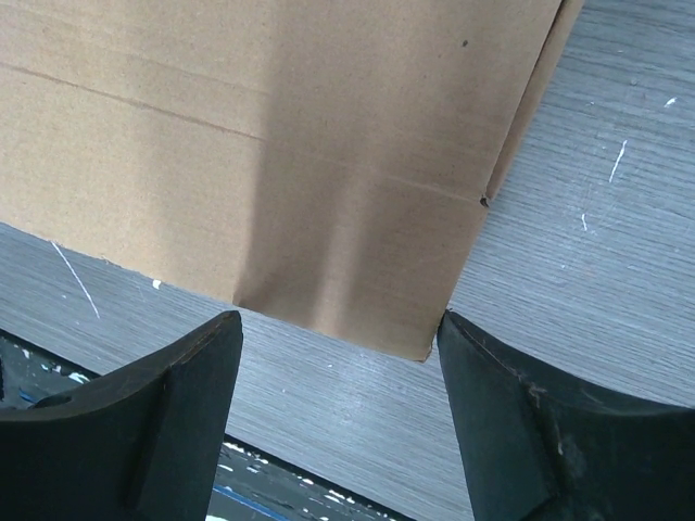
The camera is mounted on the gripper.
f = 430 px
**Question:** need to line the fingers up with the box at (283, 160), which way, left or right?
**Answer:** left

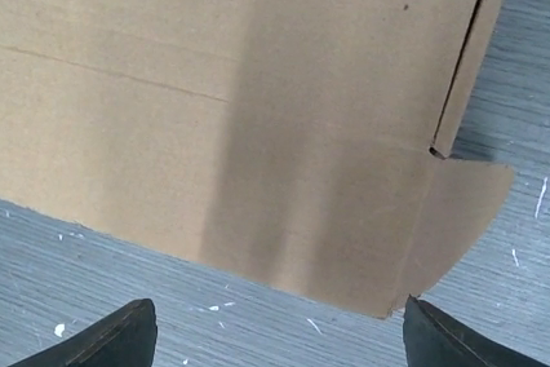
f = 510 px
**Question:** need to line the fingers up with the box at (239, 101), which way, left or right?
**Answer:** left

